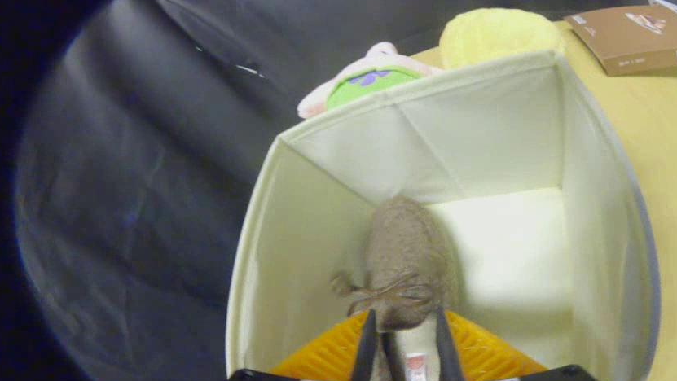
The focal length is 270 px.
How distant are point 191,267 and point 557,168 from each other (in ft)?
2.297

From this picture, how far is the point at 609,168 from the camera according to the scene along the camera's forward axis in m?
0.063

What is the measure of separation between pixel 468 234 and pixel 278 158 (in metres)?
0.174

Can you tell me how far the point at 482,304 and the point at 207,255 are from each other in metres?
0.615

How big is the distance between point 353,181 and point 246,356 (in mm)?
178

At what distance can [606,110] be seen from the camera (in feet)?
0.576

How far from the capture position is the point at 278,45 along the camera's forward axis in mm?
575

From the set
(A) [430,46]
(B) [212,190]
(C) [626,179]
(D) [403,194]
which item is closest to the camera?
(C) [626,179]

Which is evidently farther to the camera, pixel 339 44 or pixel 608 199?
pixel 339 44

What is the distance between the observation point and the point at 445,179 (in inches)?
8.15

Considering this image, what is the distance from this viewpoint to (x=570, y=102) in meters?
0.093

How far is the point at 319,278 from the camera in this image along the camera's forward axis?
188mm

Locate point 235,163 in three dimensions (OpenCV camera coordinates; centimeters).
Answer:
(-27.8, -8.5, 67.3)

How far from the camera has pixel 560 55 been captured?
83 mm

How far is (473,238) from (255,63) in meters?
0.692

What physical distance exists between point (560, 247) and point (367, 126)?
0.184m

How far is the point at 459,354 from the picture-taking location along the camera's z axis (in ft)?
0.253

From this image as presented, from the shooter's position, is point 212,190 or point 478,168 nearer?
point 478,168

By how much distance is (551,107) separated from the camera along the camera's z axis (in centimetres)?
11.1

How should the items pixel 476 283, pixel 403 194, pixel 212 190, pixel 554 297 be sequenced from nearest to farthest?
pixel 554 297 → pixel 476 283 → pixel 403 194 → pixel 212 190

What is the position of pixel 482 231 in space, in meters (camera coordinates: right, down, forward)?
(0.124, 0.040, 0.204)

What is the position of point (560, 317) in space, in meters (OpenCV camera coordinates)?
(0.161, 0.111, 0.128)

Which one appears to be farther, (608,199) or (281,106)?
(281,106)
